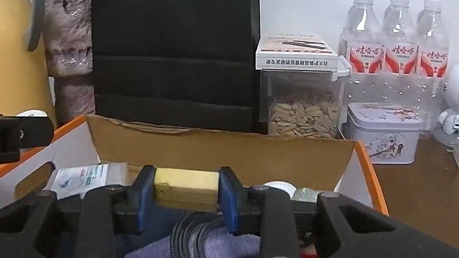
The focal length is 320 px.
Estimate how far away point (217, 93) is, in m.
0.436
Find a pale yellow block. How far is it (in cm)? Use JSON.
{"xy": [193, 190], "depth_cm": 12.6}
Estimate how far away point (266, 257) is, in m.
0.060
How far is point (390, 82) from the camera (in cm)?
41.2
